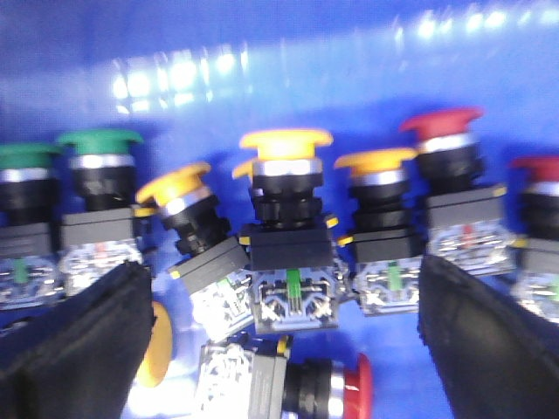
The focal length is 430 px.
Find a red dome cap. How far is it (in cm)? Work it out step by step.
Position in the image: (451, 121)
Edge pixels: (439, 110), (444, 135)
Span in the image = √((444 − 439)² + (135 − 110)²) = 25 px
Real span ≈ 1.2 cm
Depth = focal length × real span / span in the image = 430 × 1.2 / 25 = 20.6 cm
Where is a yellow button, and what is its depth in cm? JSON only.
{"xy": [363, 163], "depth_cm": 19.8}
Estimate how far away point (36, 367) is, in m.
0.066
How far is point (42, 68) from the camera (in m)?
0.235
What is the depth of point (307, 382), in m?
0.193
